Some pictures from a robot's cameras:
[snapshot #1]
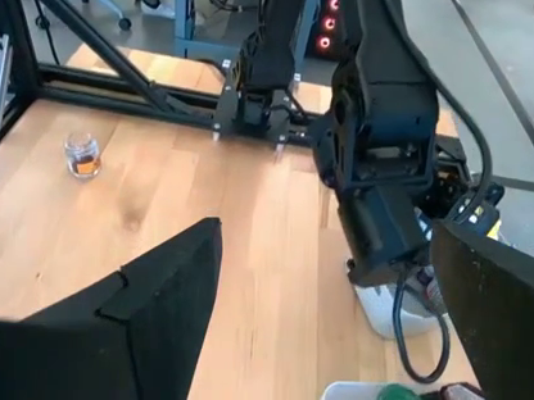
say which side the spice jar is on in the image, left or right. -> Left
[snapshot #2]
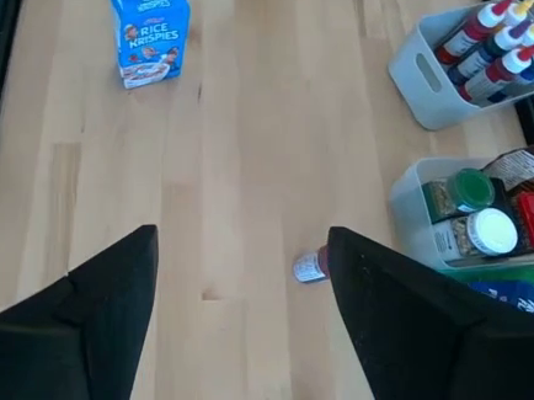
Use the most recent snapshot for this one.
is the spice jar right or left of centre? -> Right
